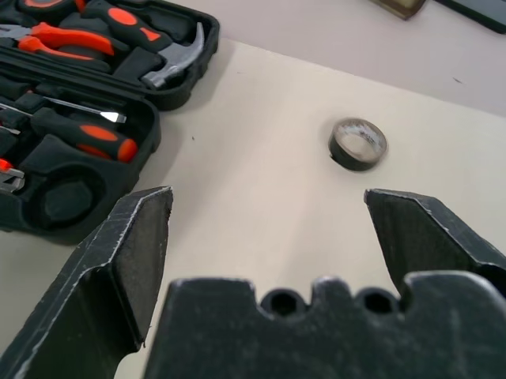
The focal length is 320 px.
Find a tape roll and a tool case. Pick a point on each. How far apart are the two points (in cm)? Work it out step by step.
Tape roll: pixel (357, 144), depth ≈ 28.9 cm
Tool case: pixel (73, 183), depth ≈ 24.0 cm
Gap in the image plane ≈ 23.8 cm
Depth gap = 28.9 - 24.0 = 4.9 cm
Straight-line distance = √(gap in the image plane² + depth gap²) = √(23.8² + 4.9²) = 24.3 cm
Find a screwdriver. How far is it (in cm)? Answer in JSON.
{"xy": [96, 140], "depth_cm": 25.4}
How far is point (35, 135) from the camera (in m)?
0.267
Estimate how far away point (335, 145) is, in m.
0.291
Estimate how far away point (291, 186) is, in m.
0.277
